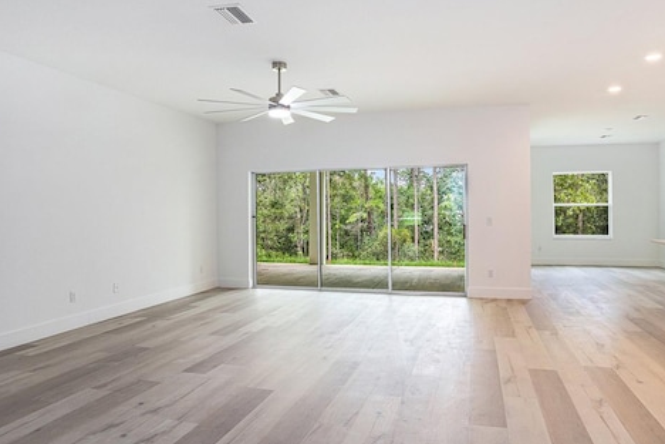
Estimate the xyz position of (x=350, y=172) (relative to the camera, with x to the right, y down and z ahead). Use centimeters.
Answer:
(30, -80, 711)

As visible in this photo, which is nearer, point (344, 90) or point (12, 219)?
point (12, 219)

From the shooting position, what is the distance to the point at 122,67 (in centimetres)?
472

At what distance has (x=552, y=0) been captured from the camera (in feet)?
10.0

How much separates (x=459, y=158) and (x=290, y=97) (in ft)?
10.8

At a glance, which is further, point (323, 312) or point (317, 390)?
point (323, 312)

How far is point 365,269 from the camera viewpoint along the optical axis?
8322 millimetres

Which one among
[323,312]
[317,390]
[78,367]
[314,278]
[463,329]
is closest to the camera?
[317,390]

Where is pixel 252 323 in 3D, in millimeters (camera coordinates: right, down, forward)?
(-894, 1147, 5111)

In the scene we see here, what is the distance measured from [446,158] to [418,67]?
2.18m

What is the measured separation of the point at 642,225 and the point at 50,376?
432 inches

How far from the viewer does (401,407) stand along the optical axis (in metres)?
2.84

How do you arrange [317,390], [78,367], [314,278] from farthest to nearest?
[314,278] > [78,367] > [317,390]

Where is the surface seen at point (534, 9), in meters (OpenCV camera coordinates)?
(1.52, -1.60, 3.19)

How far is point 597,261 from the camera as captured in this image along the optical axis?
9.75m

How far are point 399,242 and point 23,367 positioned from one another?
15.8ft

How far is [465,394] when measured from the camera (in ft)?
9.81

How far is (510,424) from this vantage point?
255cm

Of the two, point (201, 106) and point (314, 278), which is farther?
point (314, 278)

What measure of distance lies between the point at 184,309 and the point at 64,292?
1.40 meters

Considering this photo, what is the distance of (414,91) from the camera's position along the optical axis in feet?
18.2

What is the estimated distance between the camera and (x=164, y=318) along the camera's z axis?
17.9ft

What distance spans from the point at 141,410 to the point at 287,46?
311 centimetres
